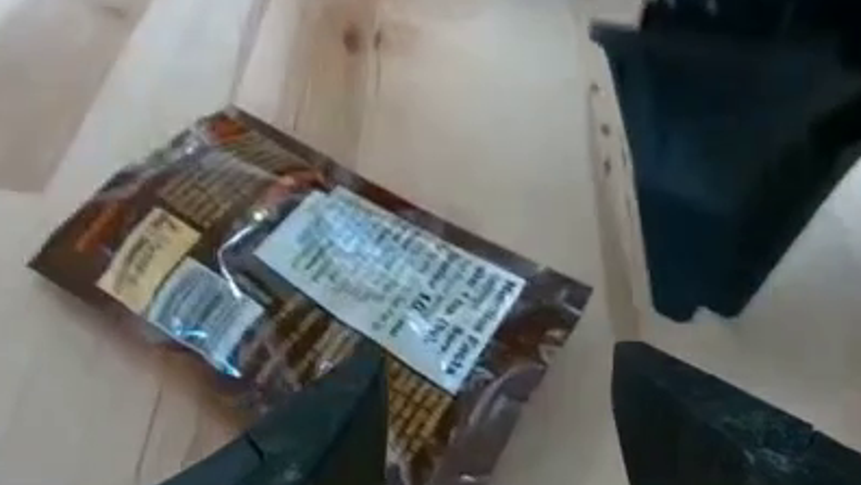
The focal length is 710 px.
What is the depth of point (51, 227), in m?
0.195
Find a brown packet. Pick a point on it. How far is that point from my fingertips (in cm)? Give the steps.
Where the fingertips would meet: at (494, 372), depth ≈ 11.0 cm
Brown packet: at (272, 264), depth ≈ 18.4 cm
Ahead = object depth − fingertip depth = 18.4 − 11.0 = 7.4 cm
Right of the fingertips ≈ -5.1 cm
Down from the fingertips ≈ -1.5 cm
Distance = √(ahead² + right² + down²) = √(7.4² + (-5.1)² + (-1.5)²) = 9.1 cm
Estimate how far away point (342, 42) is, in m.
0.278
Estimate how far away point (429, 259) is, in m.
0.197
